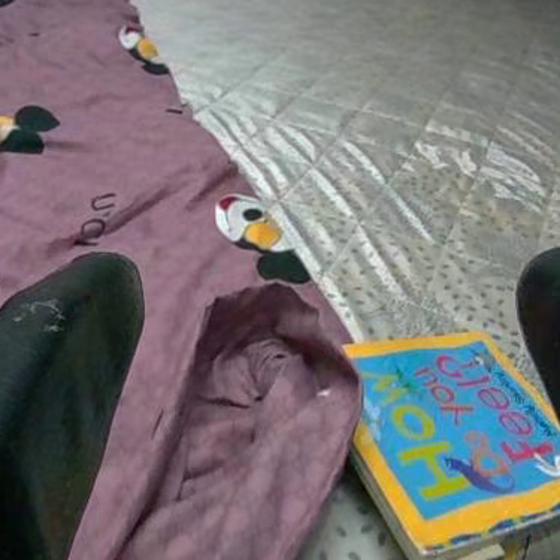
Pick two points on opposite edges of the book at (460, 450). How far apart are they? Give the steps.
Physical size: about 16.8 cm
Edges: (401, 341), (508, 538)
Size in the image = sqrt((508 - 401)^2 + (538 - 341)^2) = 224 px
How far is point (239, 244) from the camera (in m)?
0.569
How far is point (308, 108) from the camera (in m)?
0.875
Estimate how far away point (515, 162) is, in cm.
82.0
